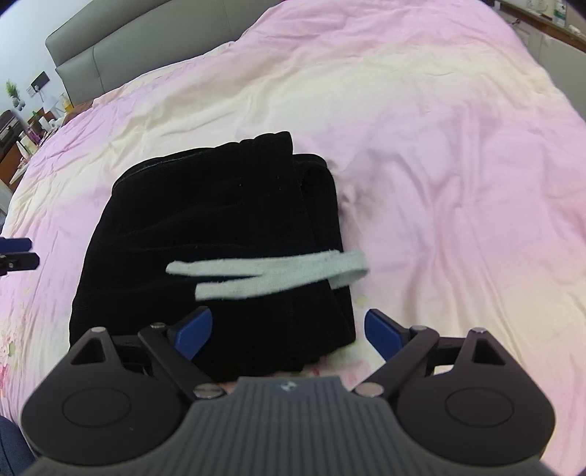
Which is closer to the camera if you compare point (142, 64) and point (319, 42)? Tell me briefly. Looks like point (319, 42).
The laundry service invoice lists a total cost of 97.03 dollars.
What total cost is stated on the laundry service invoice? The stated total cost is 97.03 dollars.
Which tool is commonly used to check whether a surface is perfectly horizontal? A spirit level
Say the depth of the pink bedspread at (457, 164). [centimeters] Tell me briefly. I'd estimate 25.9 centimeters.
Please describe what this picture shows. A folded black garment with pale stripes lies on a bed with a pale pink and cream cover, with the dark jaws of a gripper in the foreground.
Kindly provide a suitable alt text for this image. Black gripper jaws in front of folded dark clothing on a bed.
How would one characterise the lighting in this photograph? Bright and fairly even
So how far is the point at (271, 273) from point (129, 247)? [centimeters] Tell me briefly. Close to 16.6 centimeters.
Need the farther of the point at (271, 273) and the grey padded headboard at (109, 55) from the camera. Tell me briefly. That's the grey padded headboard.
